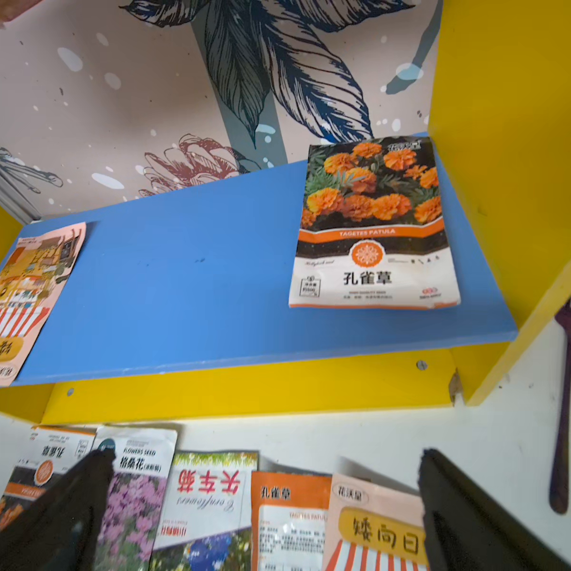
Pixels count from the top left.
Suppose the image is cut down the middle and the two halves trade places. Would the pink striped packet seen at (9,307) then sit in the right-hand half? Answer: Yes
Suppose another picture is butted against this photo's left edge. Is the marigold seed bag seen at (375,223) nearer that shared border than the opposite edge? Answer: No
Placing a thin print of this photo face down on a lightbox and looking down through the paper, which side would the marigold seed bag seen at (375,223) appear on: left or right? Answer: Left
